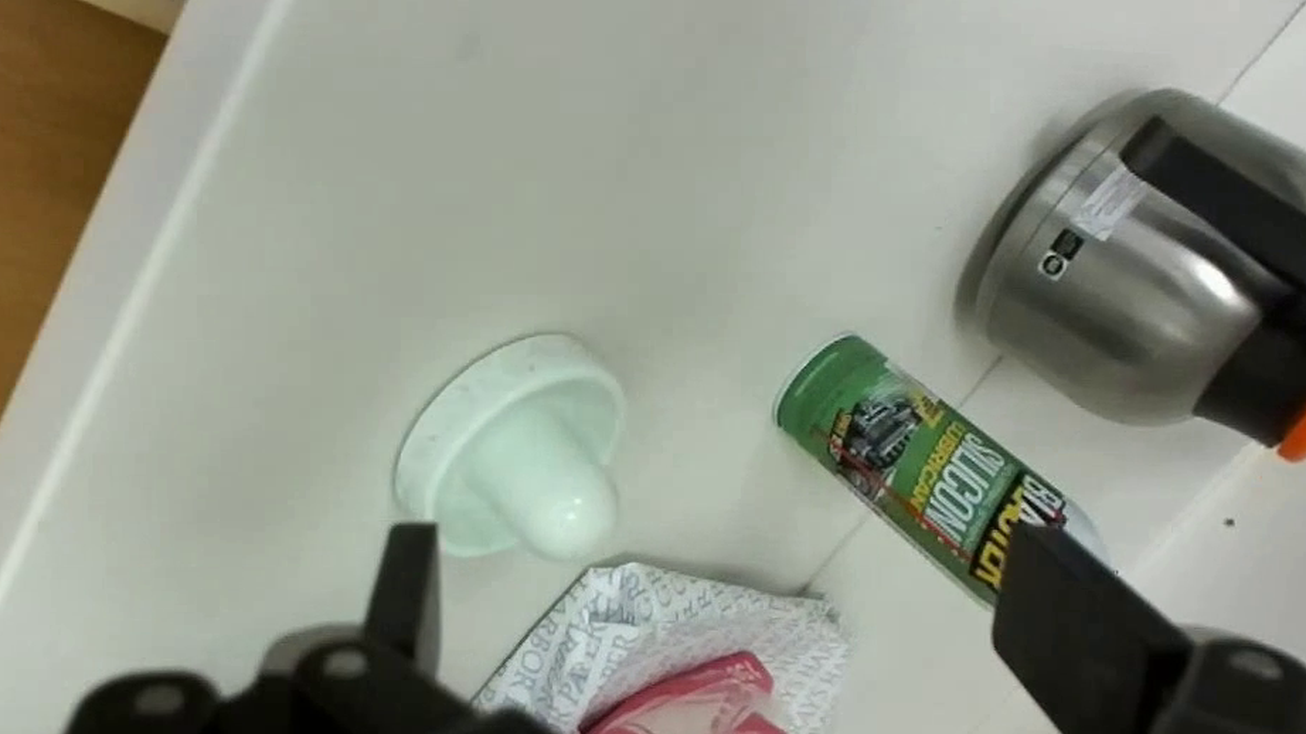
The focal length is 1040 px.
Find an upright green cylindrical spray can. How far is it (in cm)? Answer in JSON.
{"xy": [920, 462], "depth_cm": 51.8}
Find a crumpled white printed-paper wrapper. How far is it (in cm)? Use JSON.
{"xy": [648, 612], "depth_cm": 57.4}
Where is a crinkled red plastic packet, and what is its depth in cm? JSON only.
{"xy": [697, 727], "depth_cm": 67.2}
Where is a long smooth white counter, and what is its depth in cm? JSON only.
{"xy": [456, 187], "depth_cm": 32.8}
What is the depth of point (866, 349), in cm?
56.4
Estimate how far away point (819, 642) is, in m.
0.77
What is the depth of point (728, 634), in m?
0.69
